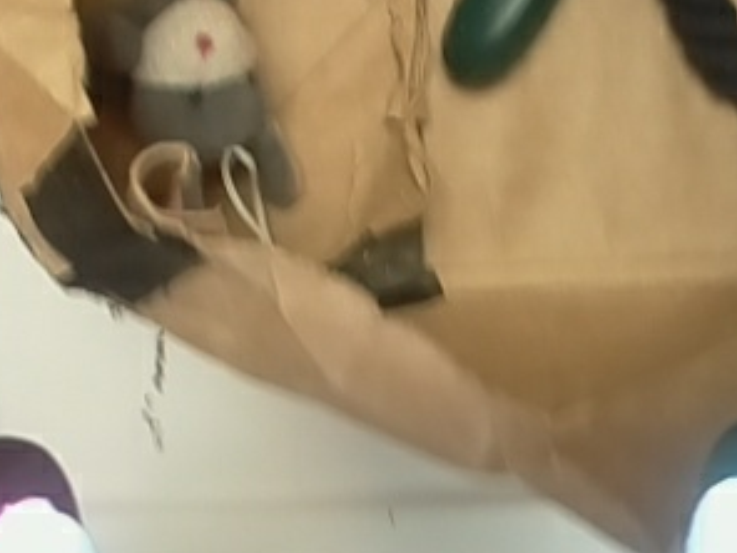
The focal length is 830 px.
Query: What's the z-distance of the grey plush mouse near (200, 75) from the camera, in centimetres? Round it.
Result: The camera is 20 centimetres from the grey plush mouse near (200, 75).
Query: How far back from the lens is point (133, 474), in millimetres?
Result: Its depth is about 262 millimetres.
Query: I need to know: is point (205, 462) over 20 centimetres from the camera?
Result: yes
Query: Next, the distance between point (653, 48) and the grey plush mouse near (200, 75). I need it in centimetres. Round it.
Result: ~13 centimetres
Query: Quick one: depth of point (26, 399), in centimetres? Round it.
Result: Its depth is about 26 centimetres.
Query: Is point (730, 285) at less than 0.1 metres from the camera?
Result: no
